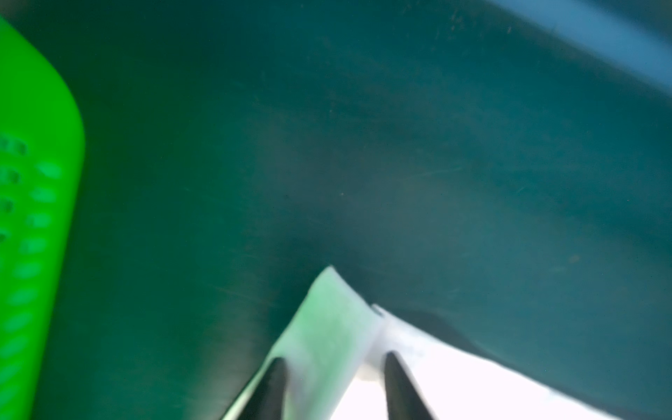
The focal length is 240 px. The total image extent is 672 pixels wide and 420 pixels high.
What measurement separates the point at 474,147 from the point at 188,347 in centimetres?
15.1

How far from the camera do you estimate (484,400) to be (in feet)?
0.359

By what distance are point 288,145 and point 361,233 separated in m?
0.048

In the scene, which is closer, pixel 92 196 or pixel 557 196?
pixel 92 196

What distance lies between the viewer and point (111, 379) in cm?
9.3

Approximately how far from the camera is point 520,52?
113 mm

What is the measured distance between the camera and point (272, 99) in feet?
0.332

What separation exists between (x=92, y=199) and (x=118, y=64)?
0.052 m

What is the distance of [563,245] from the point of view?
0.376ft

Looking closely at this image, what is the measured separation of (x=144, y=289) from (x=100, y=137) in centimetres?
6.0

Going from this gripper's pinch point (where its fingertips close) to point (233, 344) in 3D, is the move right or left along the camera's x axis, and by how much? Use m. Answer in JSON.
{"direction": "left", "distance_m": 0.041}

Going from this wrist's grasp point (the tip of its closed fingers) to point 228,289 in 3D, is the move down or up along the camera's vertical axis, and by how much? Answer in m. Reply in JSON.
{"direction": "up", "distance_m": 0.024}

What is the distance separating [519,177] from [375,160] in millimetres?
71

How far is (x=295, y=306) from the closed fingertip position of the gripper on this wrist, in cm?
2.3

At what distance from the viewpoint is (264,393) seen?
7.1 centimetres

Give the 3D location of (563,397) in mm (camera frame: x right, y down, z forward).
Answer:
(113, 80, 113)

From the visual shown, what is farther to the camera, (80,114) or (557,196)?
(557,196)

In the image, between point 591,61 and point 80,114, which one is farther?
point 591,61

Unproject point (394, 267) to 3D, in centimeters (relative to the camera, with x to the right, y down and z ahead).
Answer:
(2.8, 2.0, 10.6)

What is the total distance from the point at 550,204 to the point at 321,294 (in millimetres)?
118

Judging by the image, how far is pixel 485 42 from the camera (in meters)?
0.111

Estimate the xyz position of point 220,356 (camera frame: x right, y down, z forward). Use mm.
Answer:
(-47, 53, 98)

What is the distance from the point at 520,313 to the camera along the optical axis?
0.112 meters

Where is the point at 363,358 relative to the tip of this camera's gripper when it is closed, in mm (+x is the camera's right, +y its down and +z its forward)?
(13, 1, -1)

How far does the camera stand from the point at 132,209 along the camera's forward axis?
0.311ft
